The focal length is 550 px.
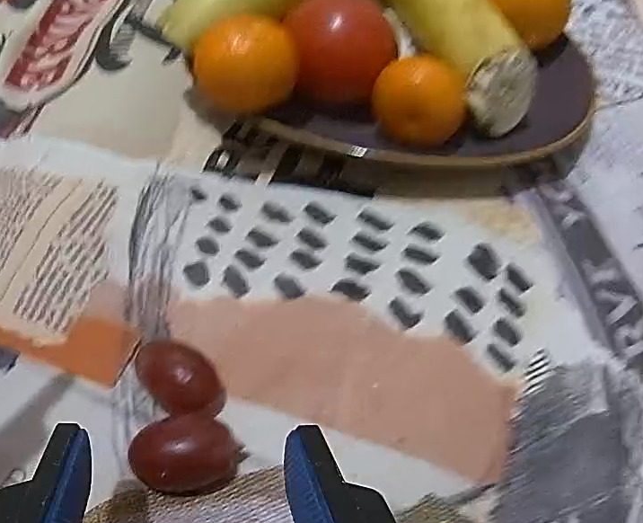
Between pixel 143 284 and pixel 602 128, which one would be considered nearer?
pixel 143 284

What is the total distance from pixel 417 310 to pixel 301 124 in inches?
3.38

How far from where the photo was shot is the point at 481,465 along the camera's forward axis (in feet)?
0.479

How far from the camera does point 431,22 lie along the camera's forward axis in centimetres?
20.9

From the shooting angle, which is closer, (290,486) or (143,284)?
(290,486)

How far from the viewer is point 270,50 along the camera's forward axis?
0.600ft

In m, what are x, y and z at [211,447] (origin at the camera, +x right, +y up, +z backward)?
(-0.027, -0.047, -0.134)

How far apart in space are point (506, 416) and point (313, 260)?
81mm

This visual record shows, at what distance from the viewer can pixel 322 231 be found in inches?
7.69

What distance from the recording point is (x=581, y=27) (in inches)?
11.13

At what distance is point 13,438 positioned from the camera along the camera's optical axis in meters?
0.142

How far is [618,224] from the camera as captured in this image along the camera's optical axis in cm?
20.0

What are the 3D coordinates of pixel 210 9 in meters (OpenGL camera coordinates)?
(-0.038, 0.099, -0.199)

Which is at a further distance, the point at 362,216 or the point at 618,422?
the point at 362,216

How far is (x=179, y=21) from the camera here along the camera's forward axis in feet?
0.651

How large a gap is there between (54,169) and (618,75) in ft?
0.928
